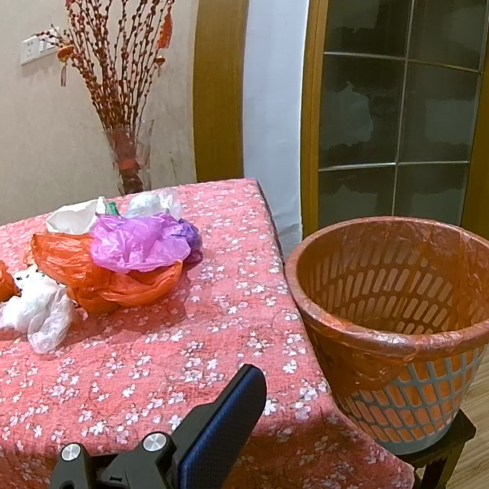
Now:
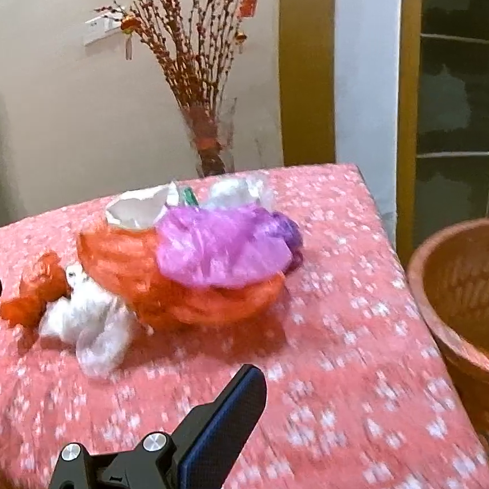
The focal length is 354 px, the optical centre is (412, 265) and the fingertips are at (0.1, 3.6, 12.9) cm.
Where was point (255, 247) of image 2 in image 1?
[163, 244]
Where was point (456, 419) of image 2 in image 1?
[306, 362]
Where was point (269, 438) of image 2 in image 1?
[170, 380]
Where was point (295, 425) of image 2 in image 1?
[188, 370]
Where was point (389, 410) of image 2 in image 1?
[256, 356]
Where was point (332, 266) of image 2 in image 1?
[224, 260]
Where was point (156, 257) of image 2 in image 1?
[90, 252]
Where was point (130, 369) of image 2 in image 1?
[70, 345]
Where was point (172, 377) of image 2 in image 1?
[103, 347]
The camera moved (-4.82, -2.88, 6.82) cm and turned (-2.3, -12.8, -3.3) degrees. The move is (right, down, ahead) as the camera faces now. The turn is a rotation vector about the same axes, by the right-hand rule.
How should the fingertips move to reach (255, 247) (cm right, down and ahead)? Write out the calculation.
Match in image 1: (163, 244)
Lens distortion: too large to triangulate
Depth by eye ≈ 24.3 cm
Right of the camera ≈ -11.6 cm
Down from the camera ≈ -1.3 cm
Offset = (right, down, depth) − fingertips = (-11.6, -1.3, 24.3) − (0.1, 3.6, 12.9) = (-11.7, -4.9, 11.4) cm
Would the fingertips close on that exact spot? no
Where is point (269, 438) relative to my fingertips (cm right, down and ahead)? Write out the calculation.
Match in image 1: (170, 380)
Lens distortion: noticeable, but triangulation still works here
With the camera's turn undone = (170, 380) rotated by (2.3, 12.8, 3.3) degrees = (269, 342)
Parallax in y = 342 − 438 = -96 px
Pixels from centre = 342 − 265 = 77 px
Depth = (focal length × move down − pixels from centre × move ahead) ÷ parallax = (354 × (-2.88) − 77 × 6.82) ÷ (-96) = (-1019.52 − 525.14) ÷ (-96) = -1544.66 ÷ (-96) = 16.1 cm
Right of the camera ≈ -7.6 cm
Down from the camera ≈ 9.3 cm
Offset = (right, down, depth) − fingertips = (-7.6, 9.3, 16.1) − (0.1, 3.6, 12.9) = (-7.7, 5.7, 3.2) cm
Would the fingertips close on that exact spot? no
